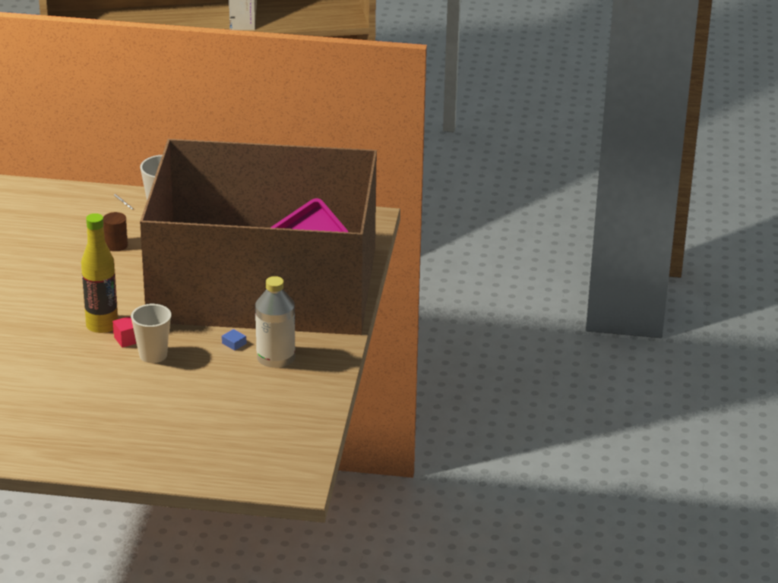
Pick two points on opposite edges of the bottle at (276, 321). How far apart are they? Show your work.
Physical span ~ 6.7 cm
Endpoints: (256, 322), (294, 321)
Span in pixels = sqrt((294 - 256)**2 + (322 - 321)**2) = 38 px
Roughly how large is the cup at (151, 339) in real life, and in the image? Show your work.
Physical span ~ 10.4 cm
Endpoints: (151, 304), (151, 362)
Span in pixels = 362 - 304 = 58 px
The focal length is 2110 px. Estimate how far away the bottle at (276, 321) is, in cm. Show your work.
Depth = focal length * physical span / span in pixels = 2110 * 6.7 / 38 = 372.0 cm
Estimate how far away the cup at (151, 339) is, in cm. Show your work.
Depth = focal length * physical span / span in pixels = 2110 * 10.4 / 58 = 378.3 cm
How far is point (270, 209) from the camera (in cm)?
408.7
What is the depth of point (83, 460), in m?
3.56
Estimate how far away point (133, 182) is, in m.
4.65
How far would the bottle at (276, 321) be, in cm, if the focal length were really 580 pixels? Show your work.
Depth = focal length * physical span / span in pixels = 580 * 6.7 / 38 = 102.3 cm
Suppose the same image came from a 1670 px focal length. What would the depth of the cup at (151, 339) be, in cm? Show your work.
Depth = focal length * physical span / span in pixels = 1670 * 10.4 / 58 = 299.4 cm
